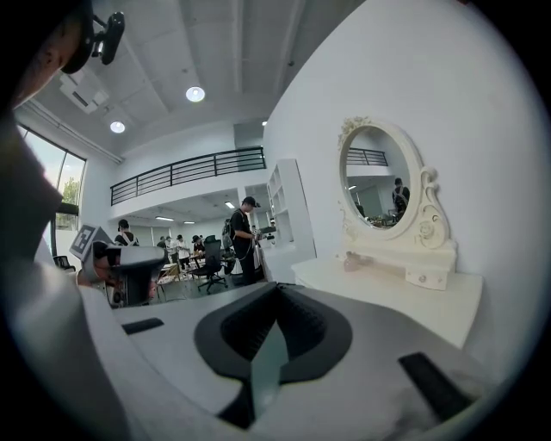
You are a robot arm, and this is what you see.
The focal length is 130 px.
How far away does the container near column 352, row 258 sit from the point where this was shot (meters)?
The depth is 0.650 meters.
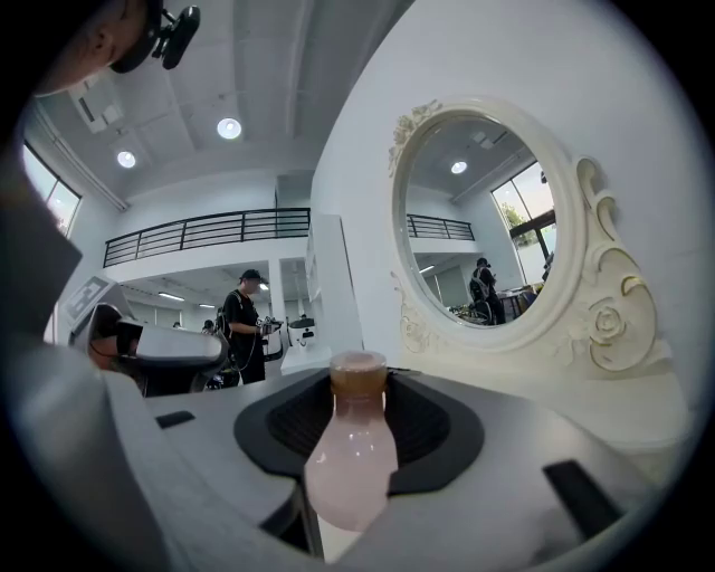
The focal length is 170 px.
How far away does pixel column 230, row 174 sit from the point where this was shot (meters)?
The depth is 3.244 meters.
